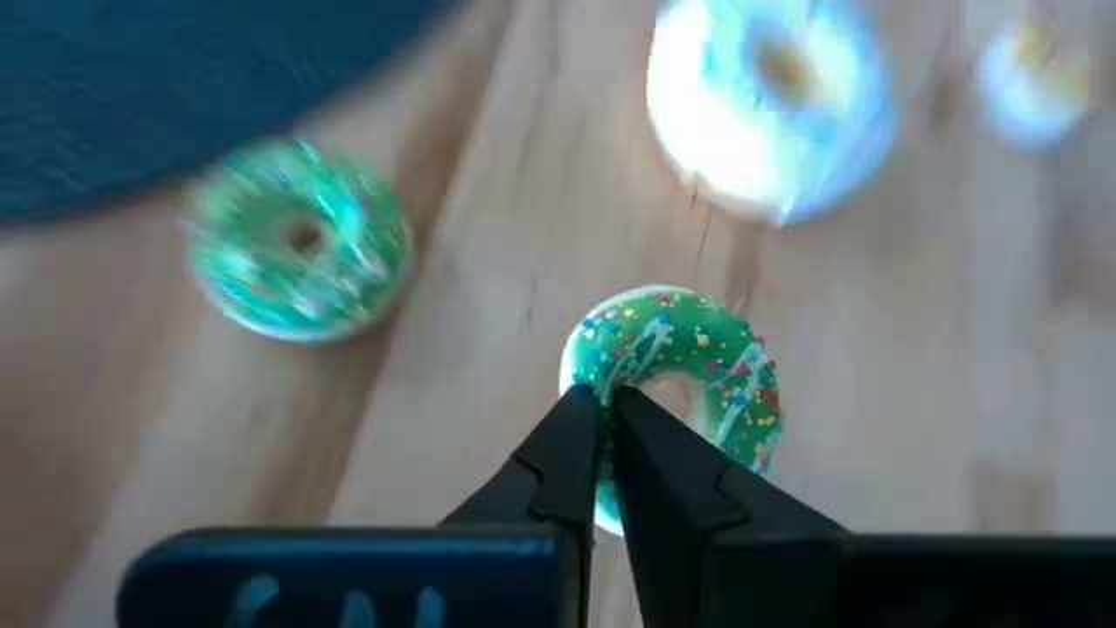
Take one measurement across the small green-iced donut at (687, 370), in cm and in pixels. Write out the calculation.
Actual span ≈ 4.5 cm
Edges: (582, 323), (779, 403)
Span in the image = √((779 − 582)² + (403 − 323)²) = 213 px
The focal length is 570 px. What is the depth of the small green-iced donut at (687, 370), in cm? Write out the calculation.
Distance from the camera = focal length × actual span / span in the image = 570 × 4.5 / 213 = 12.0 cm
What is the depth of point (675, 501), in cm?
6.9
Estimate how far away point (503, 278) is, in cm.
16.3
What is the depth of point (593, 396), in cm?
10.1
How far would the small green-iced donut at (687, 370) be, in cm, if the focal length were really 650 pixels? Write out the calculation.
Distance from the camera = focal length × actual span / span in the image = 650 × 4.5 / 213 = 13.7 cm
